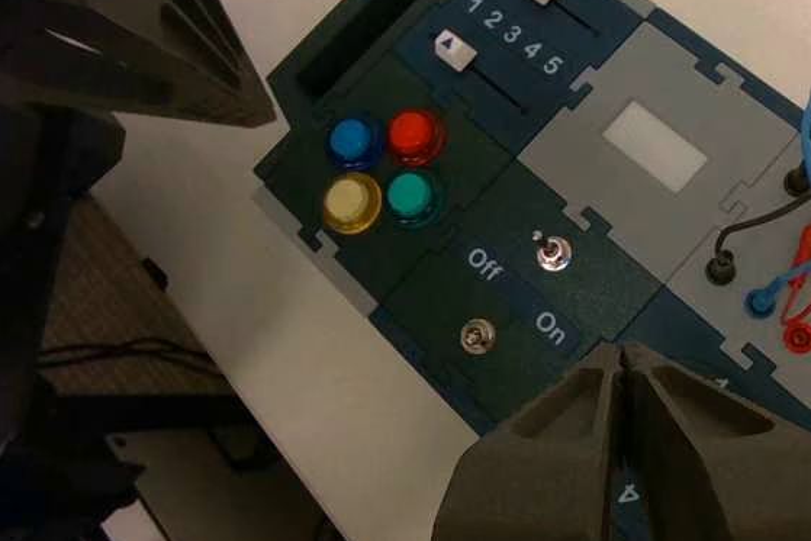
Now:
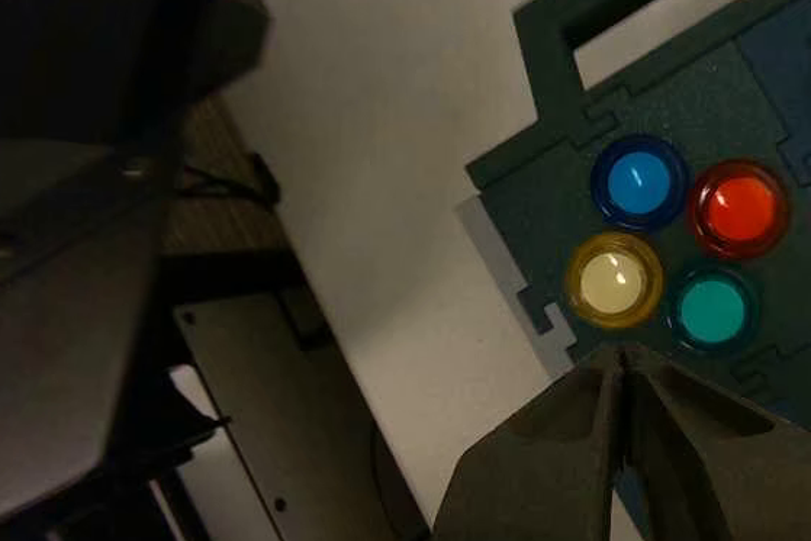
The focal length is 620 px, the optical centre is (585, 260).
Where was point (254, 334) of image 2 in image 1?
[186, 456]
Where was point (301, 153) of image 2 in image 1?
[179, 247]
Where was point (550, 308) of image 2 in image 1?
[318, 233]
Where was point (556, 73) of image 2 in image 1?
[296, 101]
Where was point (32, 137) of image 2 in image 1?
out of view
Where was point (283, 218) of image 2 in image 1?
[172, 297]
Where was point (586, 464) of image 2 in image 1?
on the gripper
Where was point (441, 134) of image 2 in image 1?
hidden
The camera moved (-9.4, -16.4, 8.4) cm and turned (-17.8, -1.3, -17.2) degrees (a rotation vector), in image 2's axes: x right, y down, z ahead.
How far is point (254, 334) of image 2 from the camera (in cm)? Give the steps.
Match in image 1: (186, 456)
Lens distortion: small
Without the rotation = (186, 456) rotated by (17.8, 1.3, 17.2) degrees = (202, 140)
Disparity in y = 140 − 334 = -194 px
Pixels from centre = 140 − 260 = -120 px
Depth = (focal length × move down − pixels from centre × move ahead) / disparity = (620 × (-16.4) − (-120) × 8.4) / (-194) = (-10168 − (-1008)) / (-194) = -9160 / (-194) = 47.2 cm
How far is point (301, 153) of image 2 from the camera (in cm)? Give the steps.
Match in image 1: (179, 247)
Lens distortion: small
Without the rotation = (179, 247) rotated by (17.8, 1.3, 17.2) degrees = (217, -80)
Disparity in y = -80 − 153 = -233 px
Pixels from centre = -80 − 260 = -340 px
Depth = (focal length × move down − pixels from centre × move ahead) / disparity = (620 × (-16.4) − (-340) × 8.4) / (-233) = (-10168 − (-2856)) / (-233) = -7312 / (-233) = 31.4 cm
